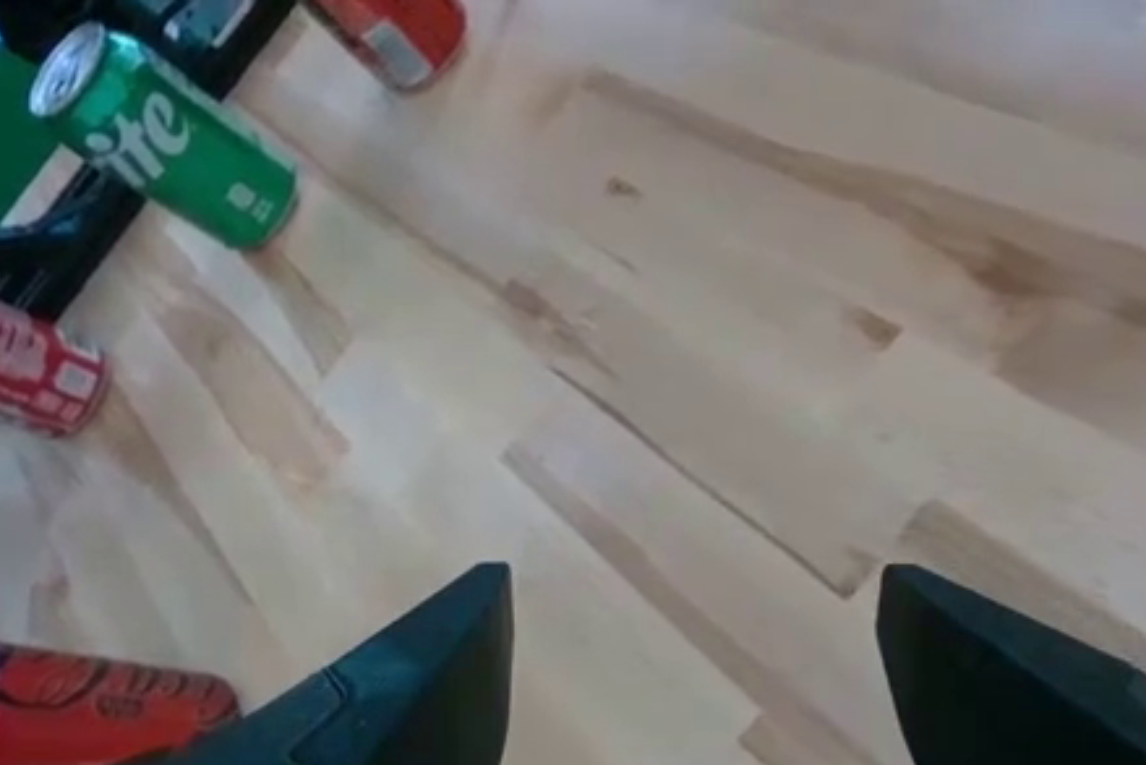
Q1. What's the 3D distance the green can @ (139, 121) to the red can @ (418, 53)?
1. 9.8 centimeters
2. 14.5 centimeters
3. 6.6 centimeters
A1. 2

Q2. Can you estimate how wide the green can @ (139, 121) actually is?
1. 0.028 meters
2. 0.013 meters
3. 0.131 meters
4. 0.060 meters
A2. 4

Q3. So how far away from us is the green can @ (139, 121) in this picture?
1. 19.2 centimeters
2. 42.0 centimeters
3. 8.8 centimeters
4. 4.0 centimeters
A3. 2

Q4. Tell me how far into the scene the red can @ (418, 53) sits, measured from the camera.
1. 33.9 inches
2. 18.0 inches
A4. 2

